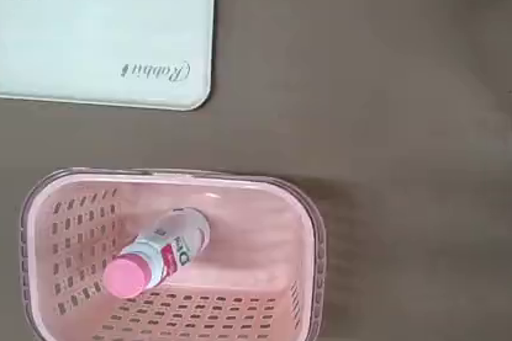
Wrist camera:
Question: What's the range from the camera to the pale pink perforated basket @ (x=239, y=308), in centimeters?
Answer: 60.5 cm.

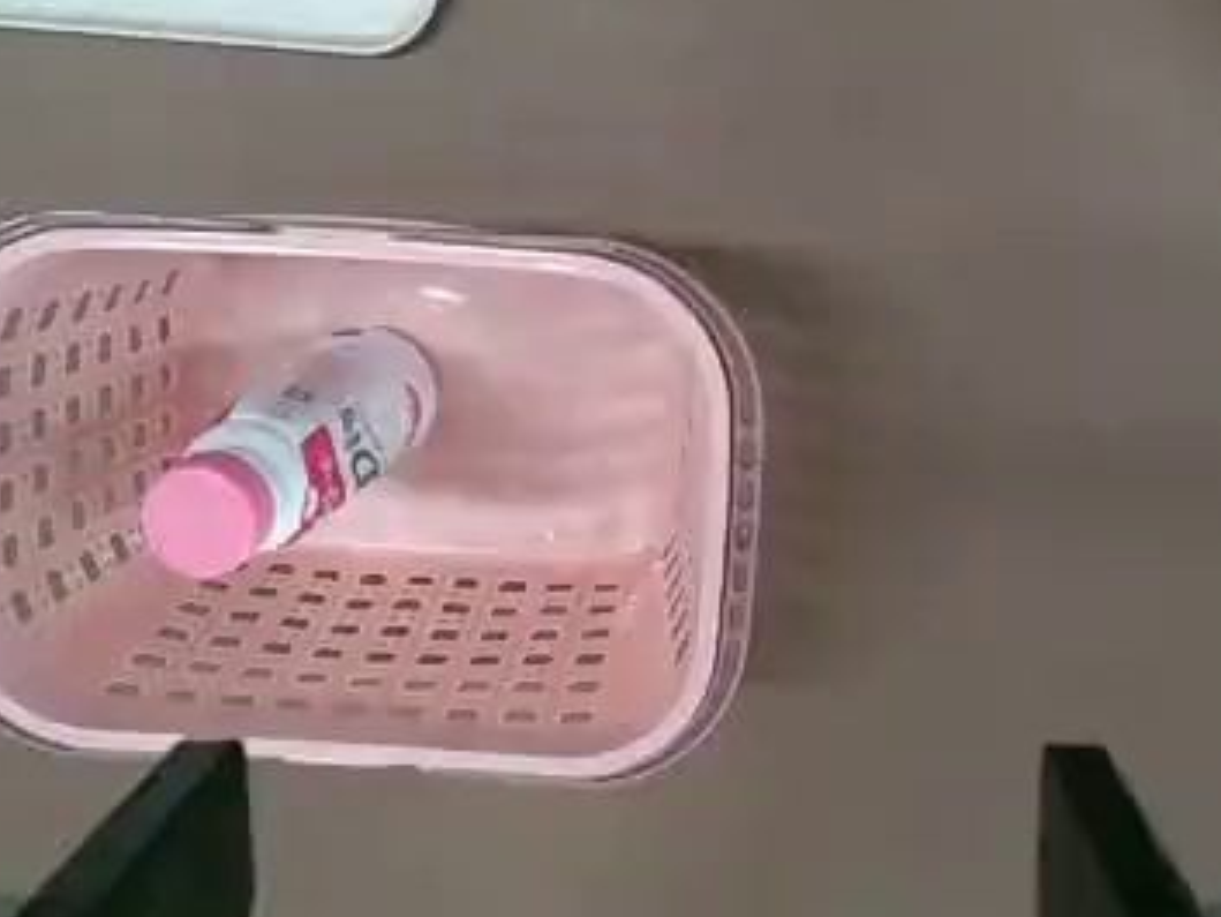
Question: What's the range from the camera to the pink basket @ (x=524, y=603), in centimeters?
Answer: 61.2 cm.

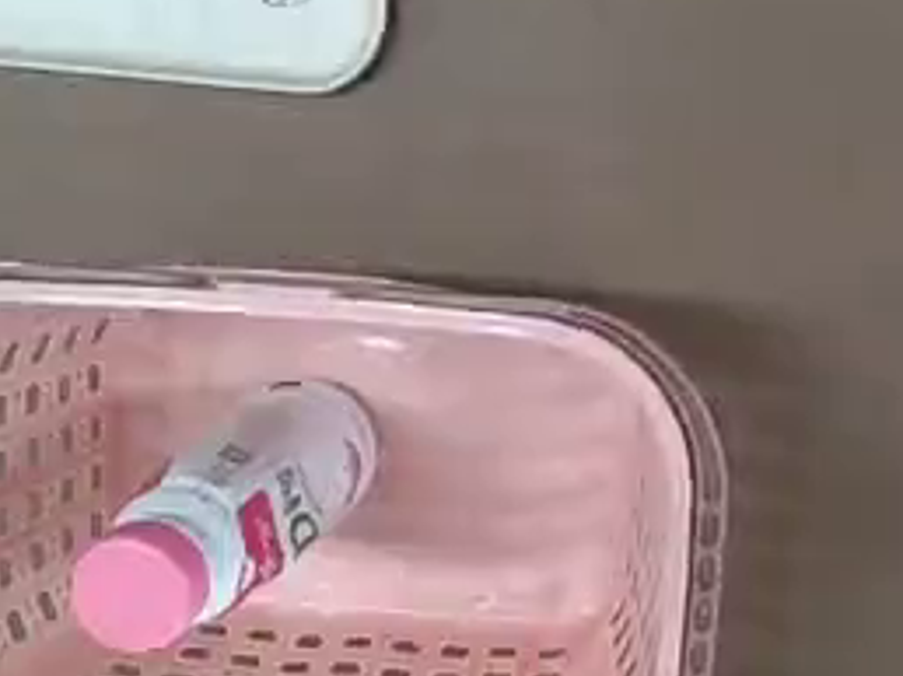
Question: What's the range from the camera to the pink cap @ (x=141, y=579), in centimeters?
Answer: 41.9 cm.

